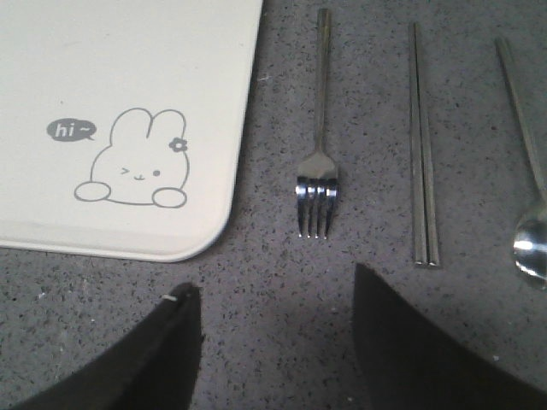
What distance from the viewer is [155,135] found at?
274 mm

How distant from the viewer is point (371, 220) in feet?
0.809

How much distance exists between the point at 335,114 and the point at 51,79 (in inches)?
7.77

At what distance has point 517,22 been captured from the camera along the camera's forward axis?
31.6cm

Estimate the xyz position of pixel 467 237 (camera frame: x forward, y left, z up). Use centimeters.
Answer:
(24.1, -11.1, -2.4)

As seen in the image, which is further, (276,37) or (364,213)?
(276,37)

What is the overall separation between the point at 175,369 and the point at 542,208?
0.787 feet

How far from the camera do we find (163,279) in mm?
233

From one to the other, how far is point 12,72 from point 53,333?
0.189m

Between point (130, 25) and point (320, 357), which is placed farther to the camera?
point (130, 25)

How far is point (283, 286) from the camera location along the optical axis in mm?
230

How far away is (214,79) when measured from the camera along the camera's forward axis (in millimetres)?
294

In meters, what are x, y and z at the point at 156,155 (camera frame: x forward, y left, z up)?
(0.267, 0.072, 0.025)

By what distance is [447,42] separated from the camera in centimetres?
30.8

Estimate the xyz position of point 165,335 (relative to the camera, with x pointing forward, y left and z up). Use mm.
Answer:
(85, 21, -28)

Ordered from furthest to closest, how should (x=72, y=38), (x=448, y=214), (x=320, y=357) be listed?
1. (x=72, y=38)
2. (x=448, y=214)
3. (x=320, y=357)

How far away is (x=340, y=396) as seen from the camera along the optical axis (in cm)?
20.6

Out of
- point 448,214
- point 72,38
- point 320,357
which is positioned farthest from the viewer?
point 72,38

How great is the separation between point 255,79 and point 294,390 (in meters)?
0.199

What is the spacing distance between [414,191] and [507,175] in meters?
0.058

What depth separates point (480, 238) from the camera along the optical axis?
0.240 m

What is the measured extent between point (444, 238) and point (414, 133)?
0.234 feet

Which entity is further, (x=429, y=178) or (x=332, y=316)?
(x=429, y=178)
